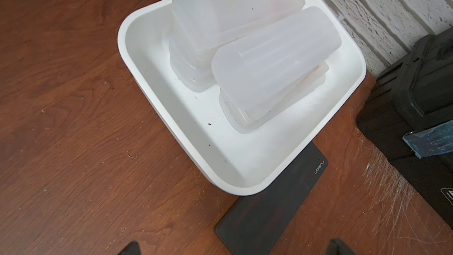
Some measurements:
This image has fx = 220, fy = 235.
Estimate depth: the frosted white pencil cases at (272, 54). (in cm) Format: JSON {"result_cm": 28.5}
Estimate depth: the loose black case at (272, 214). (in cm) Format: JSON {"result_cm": 29.0}
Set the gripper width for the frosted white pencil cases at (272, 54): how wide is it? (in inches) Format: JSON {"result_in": 3.0}
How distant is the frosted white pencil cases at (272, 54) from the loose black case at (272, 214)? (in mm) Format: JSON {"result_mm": 196}
